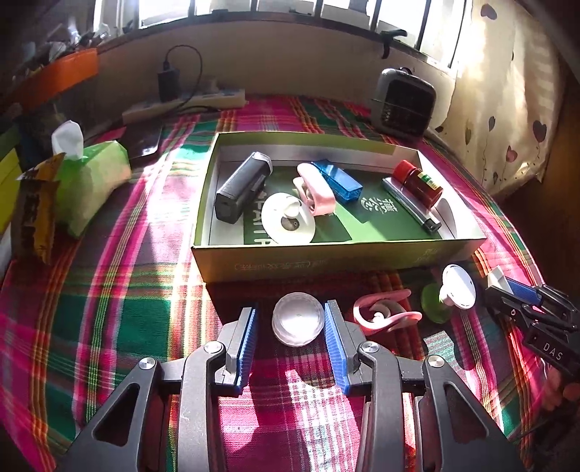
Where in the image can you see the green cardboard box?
(326,260)

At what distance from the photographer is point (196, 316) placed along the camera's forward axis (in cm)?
12.0

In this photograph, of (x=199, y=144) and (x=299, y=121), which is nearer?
(x=199, y=144)

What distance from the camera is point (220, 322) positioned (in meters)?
0.120

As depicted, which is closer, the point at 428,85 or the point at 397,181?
the point at 397,181

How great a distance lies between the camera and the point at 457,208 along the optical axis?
0.601ft

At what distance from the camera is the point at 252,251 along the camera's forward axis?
0.369 ft

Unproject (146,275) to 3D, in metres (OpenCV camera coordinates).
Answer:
(-0.097, 0.020, 0.130)

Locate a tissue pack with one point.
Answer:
(91, 182)

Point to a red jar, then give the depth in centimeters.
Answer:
(421, 182), 19.8 centimeters

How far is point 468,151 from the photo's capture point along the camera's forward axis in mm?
427

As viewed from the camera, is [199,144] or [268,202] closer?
[268,202]

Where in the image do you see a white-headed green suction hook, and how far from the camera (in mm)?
(457,291), 114 mm

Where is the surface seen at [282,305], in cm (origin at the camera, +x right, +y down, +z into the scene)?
(-0.4, 3.2, 11.8)

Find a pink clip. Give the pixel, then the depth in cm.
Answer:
(315,187), 16.8 cm

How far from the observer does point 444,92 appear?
1.289 feet

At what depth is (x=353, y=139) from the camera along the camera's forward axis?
21.8 centimetres

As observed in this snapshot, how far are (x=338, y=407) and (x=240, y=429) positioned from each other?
5.3cm

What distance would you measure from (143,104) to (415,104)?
53.0 cm

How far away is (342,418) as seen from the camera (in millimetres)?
92

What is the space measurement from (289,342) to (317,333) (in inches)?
0.61

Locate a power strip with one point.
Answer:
(189, 104)

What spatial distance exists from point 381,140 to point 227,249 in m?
0.342
